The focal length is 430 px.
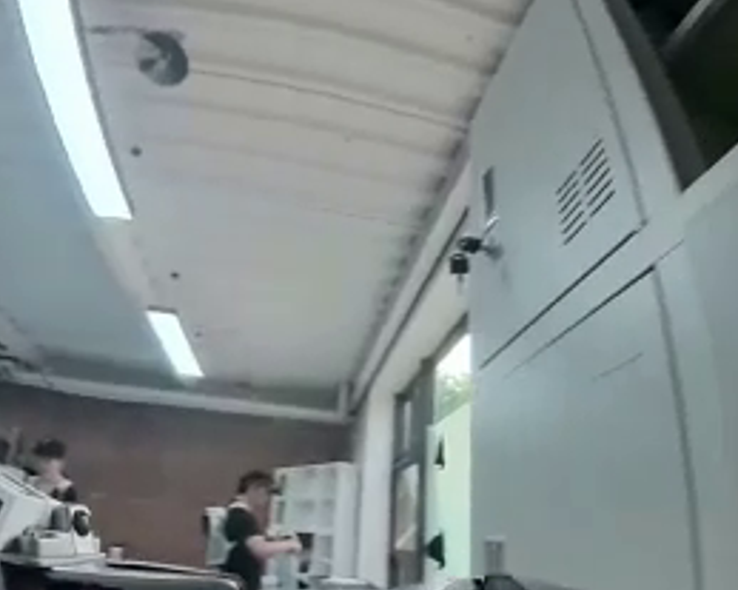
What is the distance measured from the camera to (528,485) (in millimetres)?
293

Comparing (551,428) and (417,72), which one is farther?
(417,72)

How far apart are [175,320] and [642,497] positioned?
3311 mm

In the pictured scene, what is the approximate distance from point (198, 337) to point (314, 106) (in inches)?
109.28

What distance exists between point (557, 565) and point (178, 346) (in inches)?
144.27

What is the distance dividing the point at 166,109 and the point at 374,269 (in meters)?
1.52

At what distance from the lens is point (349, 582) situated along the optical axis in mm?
2952

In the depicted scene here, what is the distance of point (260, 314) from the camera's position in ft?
11.68

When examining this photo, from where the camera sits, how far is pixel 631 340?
0.22 meters

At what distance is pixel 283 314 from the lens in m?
3.55

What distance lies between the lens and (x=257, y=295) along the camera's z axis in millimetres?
3325

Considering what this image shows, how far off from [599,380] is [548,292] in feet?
0.35

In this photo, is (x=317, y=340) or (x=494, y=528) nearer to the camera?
(x=494, y=528)

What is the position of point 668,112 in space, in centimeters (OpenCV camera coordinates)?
(19.1, -13.2, 24.0)

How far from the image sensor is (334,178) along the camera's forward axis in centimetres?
227.0

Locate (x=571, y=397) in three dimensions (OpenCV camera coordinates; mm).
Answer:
(136, 68, 265)

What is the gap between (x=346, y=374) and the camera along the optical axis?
4569 mm

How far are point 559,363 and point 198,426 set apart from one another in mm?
4844

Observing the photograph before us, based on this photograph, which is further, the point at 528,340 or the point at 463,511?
the point at 463,511

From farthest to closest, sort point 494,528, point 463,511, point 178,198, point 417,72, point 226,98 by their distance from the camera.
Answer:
point 178,198 → point 463,511 → point 226,98 → point 417,72 → point 494,528

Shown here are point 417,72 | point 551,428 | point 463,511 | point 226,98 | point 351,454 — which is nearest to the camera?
point 551,428

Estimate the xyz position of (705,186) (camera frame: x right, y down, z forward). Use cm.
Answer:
(16.9, -6.4, 18.1)

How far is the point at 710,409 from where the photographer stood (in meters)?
0.15
